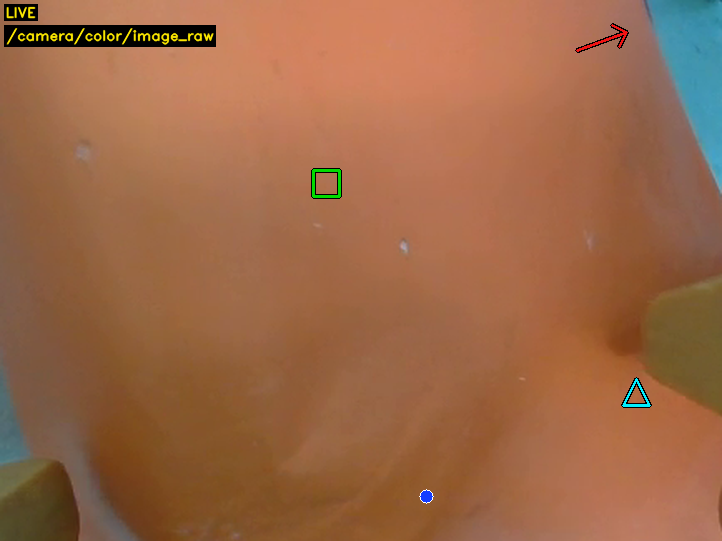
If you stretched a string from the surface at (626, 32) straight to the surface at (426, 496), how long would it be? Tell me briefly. approx 11.7 cm
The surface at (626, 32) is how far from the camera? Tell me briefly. I'd say 15.0 cm.
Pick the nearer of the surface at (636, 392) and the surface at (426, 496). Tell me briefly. The surface at (426, 496) sits closer.
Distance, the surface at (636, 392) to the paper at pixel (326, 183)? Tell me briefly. Just about 8.1 cm.
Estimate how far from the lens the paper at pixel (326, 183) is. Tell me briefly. Maybe 9.6 cm.
